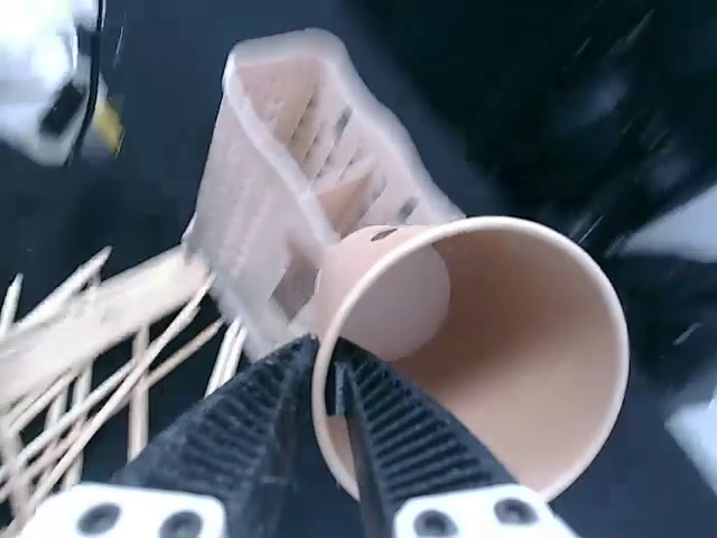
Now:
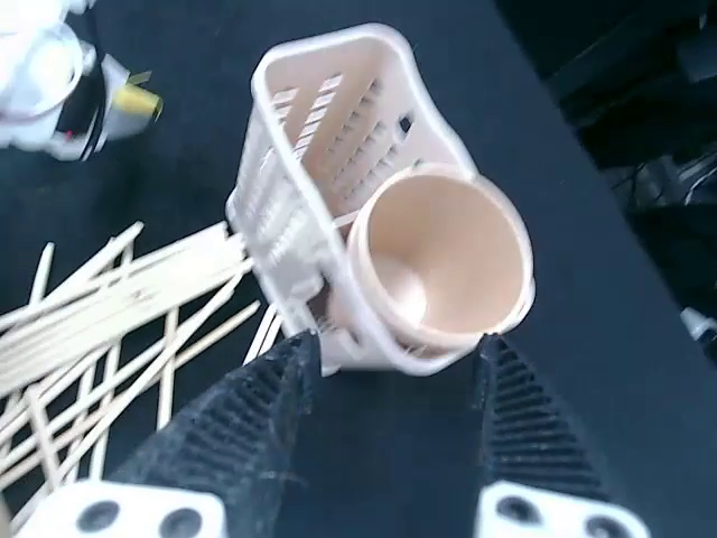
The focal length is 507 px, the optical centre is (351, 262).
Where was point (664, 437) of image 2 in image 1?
hidden
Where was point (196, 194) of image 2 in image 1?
[152, 219]
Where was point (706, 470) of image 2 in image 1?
[653, 426]
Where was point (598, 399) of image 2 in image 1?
hidden
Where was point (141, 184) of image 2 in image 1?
[100, 214]
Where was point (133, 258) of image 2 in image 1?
[101, 281]
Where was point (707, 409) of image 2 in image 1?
[638, 373]
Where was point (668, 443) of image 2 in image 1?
hidden
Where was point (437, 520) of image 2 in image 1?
hidden
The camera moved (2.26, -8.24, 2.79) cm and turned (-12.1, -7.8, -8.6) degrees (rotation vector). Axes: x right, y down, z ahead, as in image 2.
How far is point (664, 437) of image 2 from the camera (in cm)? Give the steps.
Same point in image 1: hidden, so can't triangulate
Estimated depth ≈ 44.7 cm
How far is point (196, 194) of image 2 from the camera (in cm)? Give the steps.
Same point in image 1: (152, 219)
Lens distortion: small
With the camera's turn undone = (152, 219) rotated by (12.1, 7.8, 8.6) degrees = (237, 87)
Parallax in y = 87 - 194 = -107 px
Pixels from centre = 87 - 262 = -175 px
Depth = (focal length * move down - pixels from centre * move ahead) / parallax = (507 * (-8.24) - (-175) * 2.79) / (-107) = (-4177.68 - (-488.25)) / (-107) = -3689.43 / (-107) = 34.5 cm
